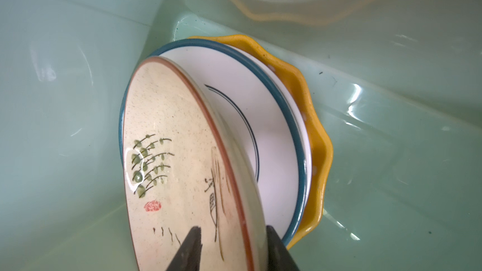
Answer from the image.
1. If this photo were flipped top-to-bottom, on which side of centre would the yellow scalloped plate at pixel (317, 131) be: left or right?
right
2. If you covered the right half of this photo with your hand, would most of the yellow scalloped plate at pixel (317, 131) still be visible?
no
